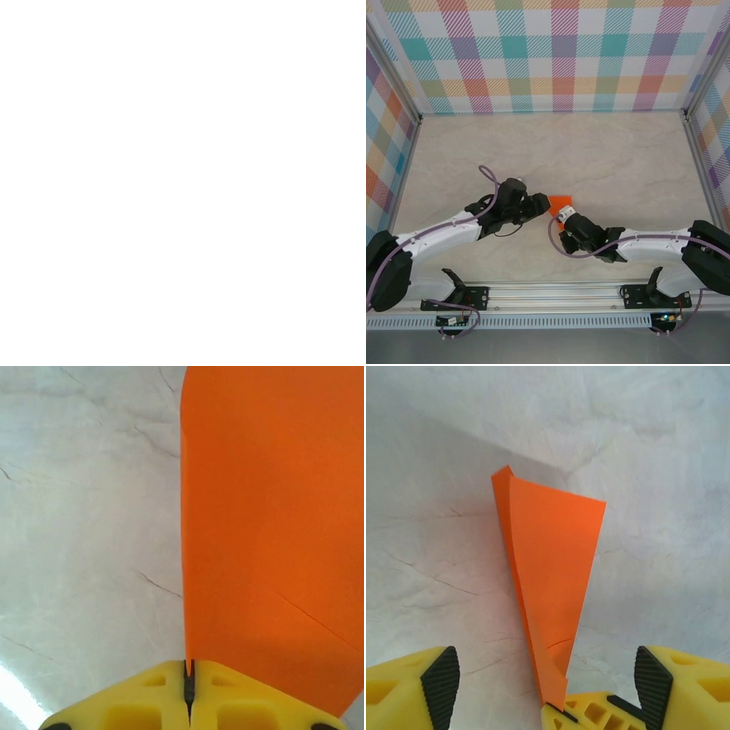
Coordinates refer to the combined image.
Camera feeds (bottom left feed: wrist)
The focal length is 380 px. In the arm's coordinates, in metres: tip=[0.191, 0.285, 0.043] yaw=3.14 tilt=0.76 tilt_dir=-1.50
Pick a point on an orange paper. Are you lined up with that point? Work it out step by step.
Orange paper: at (325, 480)
Spot straight below the gripper: (198, 676)
Gap right in the picture: about 0.047 m
Gap up in the picture: about 0.065 m
Picture right, in the arm's axes = (cos(yaw), sin(yaw)) = (cos(3.14), sin(3.14)) = (-1.000, 0.002)
Picture up, in the arm's axes = (-sin(yaw), cos(yaw)) = (-0.002, -1.000)
Move = gap right * picture right + gap up * picture up = 0.047 * (-1.000, 0.002) + 0.065 * (-0.002, -1.000) = (-0.047, -0.065) m
New position = tip + move = (0.191, 0.285) + (-0.047, -0.065) = (0.144, 0.220) m
Length of the move = sqrt((-0.047)^2 + (-0.065)^2) = 0.080 m
Lined up (within 0.02 m)? 0.080 >= 0.02, so no
